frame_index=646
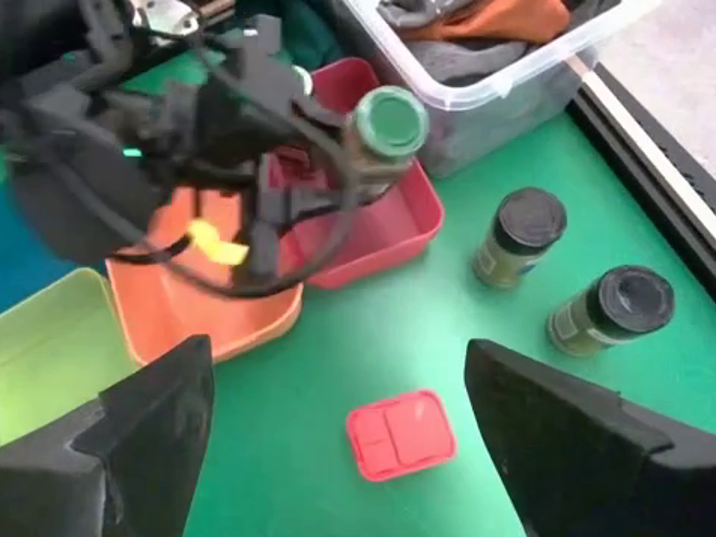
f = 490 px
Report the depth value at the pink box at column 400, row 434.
32.2 centimeters
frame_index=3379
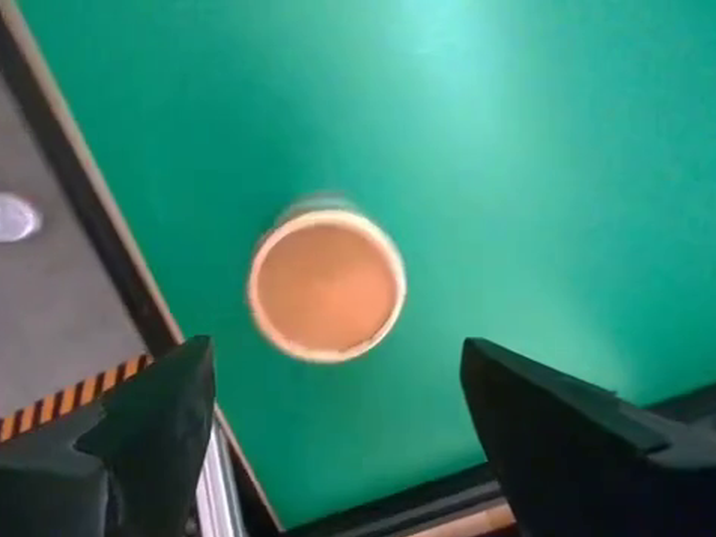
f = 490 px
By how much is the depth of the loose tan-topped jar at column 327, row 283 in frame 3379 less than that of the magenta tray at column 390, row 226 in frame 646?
26.9 centimeters
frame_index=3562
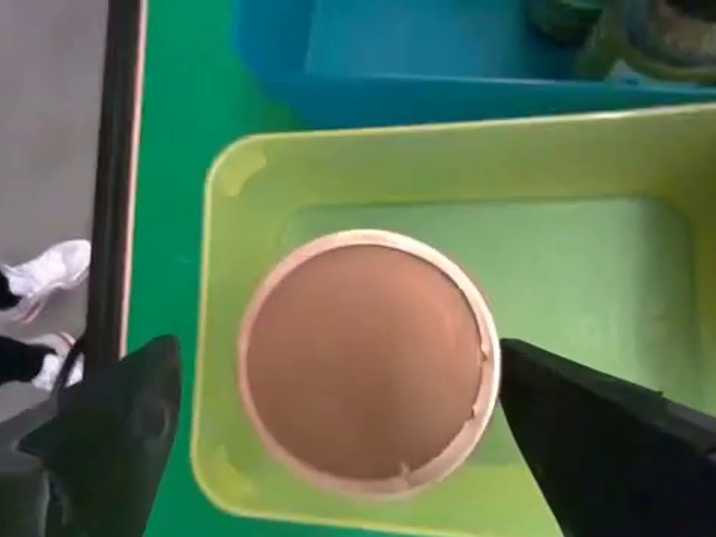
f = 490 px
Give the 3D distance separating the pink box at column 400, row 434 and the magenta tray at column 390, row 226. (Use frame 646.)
20.1 centimeters
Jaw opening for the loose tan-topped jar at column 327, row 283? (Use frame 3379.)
6.0 centimeters
